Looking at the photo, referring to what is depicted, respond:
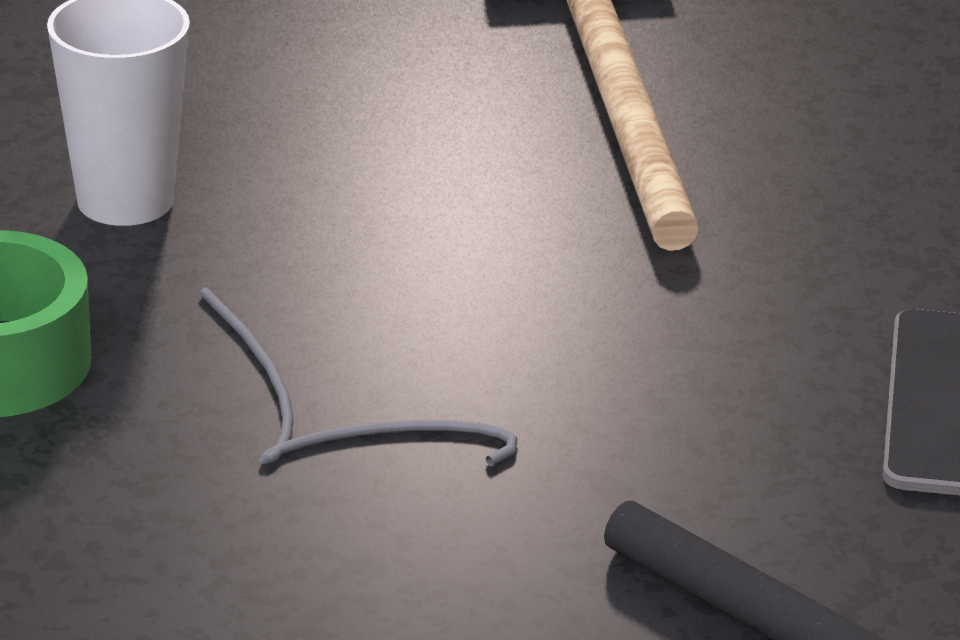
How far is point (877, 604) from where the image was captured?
1.63 meters

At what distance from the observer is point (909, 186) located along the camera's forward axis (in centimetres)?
194.0

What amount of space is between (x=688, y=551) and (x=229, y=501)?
226mm

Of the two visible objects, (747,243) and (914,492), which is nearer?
(914,492)

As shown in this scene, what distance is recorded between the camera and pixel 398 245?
6.161ft

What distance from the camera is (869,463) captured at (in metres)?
1.72

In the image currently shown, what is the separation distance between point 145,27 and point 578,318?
0.28 metres

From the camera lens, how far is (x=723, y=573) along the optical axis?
160.5 cm

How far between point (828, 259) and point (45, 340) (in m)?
0.43

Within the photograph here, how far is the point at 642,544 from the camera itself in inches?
64.17

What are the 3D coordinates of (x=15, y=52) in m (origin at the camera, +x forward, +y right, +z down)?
(2.044, -0.270, -0.156)

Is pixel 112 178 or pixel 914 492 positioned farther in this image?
pixel 112 178

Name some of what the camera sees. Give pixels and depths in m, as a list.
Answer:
- cup (121, 103): 1.837 m

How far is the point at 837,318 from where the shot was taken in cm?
182.8

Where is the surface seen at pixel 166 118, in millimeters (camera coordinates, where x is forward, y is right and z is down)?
(1859, -166, -107)

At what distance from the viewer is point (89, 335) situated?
1770 millimetres

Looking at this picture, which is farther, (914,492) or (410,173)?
(410,173)

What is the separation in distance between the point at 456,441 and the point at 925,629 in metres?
0.26
